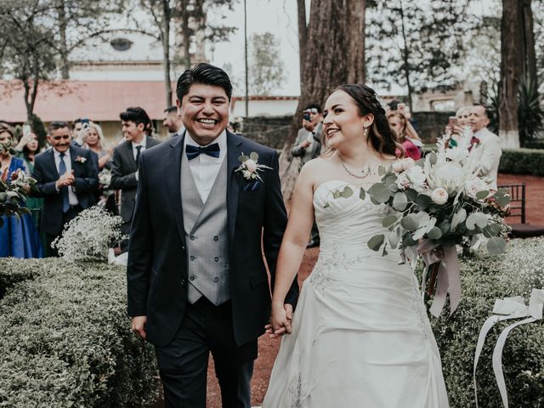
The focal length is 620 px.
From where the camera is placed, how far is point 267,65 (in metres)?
68.5

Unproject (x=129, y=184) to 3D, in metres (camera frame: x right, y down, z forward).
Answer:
(-1.56, -0.21, 6.79)

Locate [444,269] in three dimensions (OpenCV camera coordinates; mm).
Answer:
(912, 349, 3281)

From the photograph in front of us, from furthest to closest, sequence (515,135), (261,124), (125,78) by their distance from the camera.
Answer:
(125,78) → (261,124) → (515,135)

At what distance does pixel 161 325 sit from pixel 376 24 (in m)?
31.1

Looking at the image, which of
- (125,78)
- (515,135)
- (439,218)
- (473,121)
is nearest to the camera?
(439,218)

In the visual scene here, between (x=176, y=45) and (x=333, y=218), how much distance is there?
93.5ft

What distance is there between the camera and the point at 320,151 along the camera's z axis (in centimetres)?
902

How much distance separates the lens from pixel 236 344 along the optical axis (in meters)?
3.04

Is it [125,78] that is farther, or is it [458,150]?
[125,78]

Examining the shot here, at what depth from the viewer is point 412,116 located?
28812 mm

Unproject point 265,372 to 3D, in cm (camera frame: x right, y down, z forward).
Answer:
(-5, 144, 528)

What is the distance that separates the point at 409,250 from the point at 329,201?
0.51 metres

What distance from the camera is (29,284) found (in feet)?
15.0

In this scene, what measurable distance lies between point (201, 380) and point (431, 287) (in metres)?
1.34

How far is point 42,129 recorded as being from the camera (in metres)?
24.9

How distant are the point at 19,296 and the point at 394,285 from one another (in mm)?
2591

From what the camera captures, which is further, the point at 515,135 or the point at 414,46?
the point at 414,46

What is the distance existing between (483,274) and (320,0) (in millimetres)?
7260

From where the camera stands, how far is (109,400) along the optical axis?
367 cm

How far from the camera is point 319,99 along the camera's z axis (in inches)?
432

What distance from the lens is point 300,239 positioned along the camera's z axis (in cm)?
327

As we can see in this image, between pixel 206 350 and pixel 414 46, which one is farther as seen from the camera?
pixel 414 46
